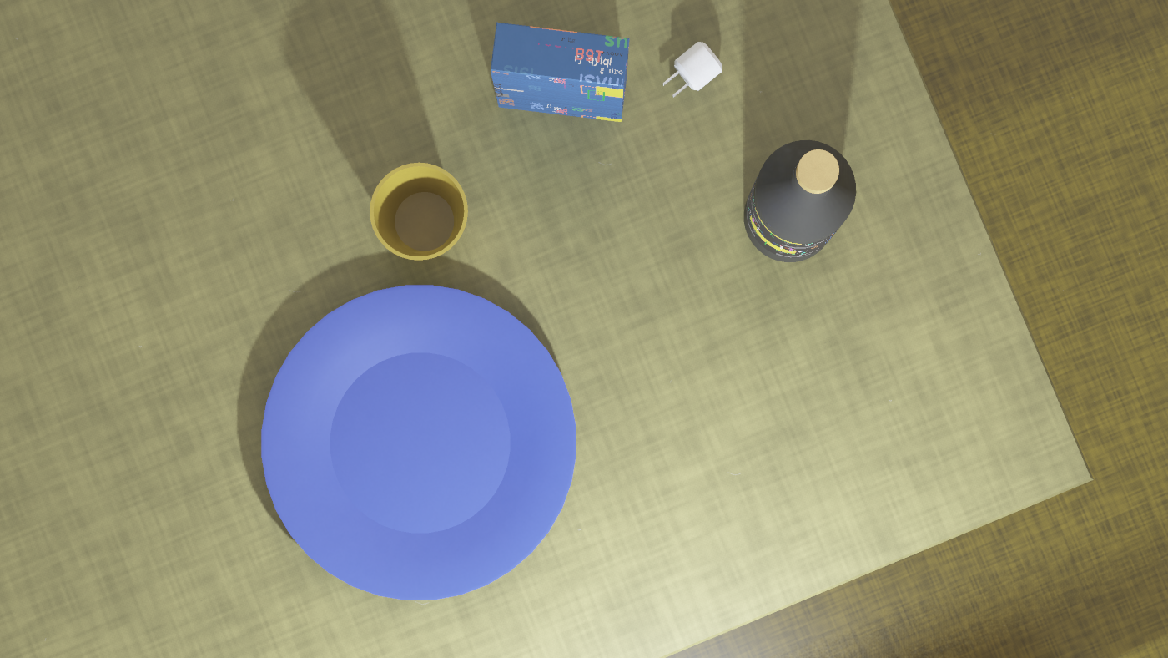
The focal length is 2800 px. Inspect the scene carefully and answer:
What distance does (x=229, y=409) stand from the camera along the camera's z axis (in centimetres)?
230.7

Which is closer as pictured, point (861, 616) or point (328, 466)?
point (328, 466)

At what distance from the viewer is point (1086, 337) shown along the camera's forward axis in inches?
117.85

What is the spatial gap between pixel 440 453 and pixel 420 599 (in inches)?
4.79

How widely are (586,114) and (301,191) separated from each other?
0.804ft

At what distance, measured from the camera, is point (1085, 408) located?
117.64 inches

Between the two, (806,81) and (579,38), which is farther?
(806,81)

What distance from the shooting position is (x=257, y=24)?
2.330 metres

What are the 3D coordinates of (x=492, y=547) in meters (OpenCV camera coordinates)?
(-0.075, 0.178, 2.284)

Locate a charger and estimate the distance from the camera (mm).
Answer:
(697, 67), 2298 mm

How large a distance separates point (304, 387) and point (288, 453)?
0.056 meters

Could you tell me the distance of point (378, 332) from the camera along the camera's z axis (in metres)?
2.300

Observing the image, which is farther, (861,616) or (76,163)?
(861,616)

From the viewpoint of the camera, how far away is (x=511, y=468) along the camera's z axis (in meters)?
2.297

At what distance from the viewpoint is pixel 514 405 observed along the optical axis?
2299 millimetres

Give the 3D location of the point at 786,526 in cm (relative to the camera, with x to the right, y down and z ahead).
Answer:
(16.6, 16.2, 229.8)

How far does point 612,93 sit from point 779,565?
0.418 metres

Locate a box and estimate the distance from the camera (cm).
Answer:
(560, 71), 213.6 cm

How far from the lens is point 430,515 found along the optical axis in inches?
90.39
